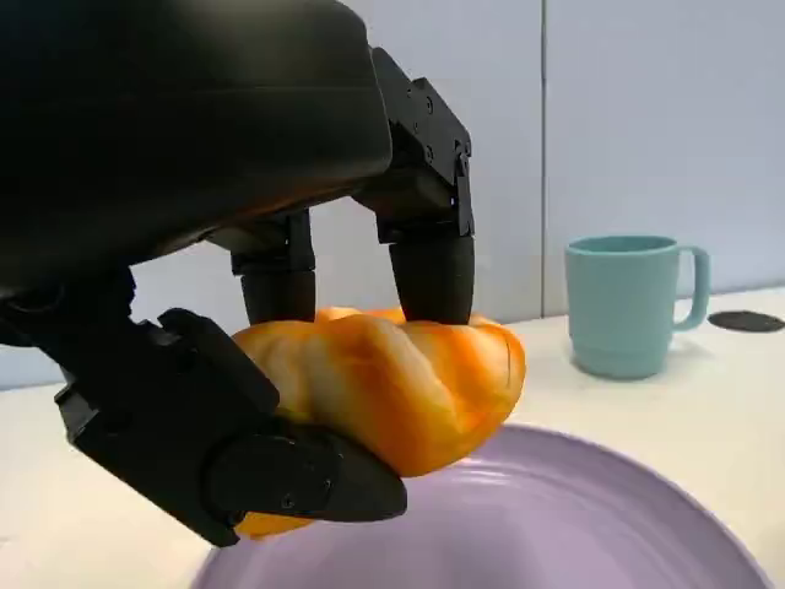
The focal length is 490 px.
Using a camera-centered coordinate system with x forward, y left, z up, where is the mug, in centimeters?
31.0, -14.4, 1.3
